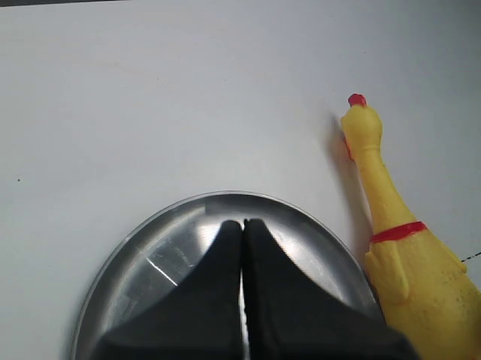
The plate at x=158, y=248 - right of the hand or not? No
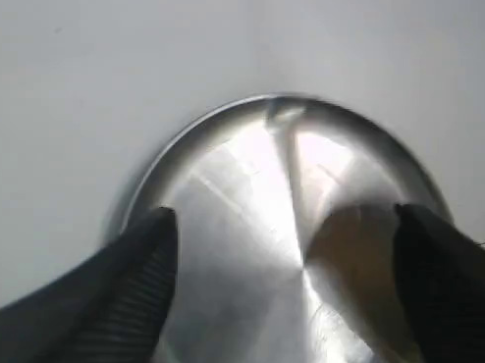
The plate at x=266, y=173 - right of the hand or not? No
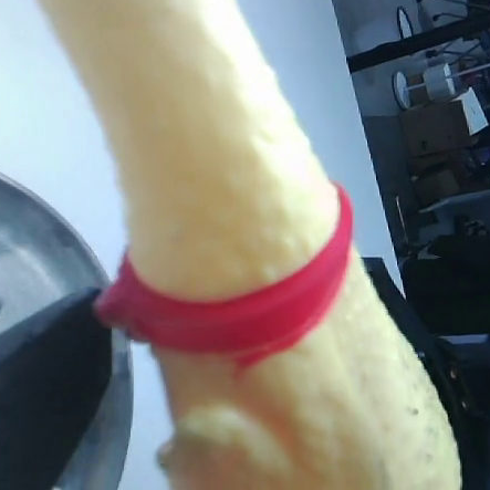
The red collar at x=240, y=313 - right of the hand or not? No
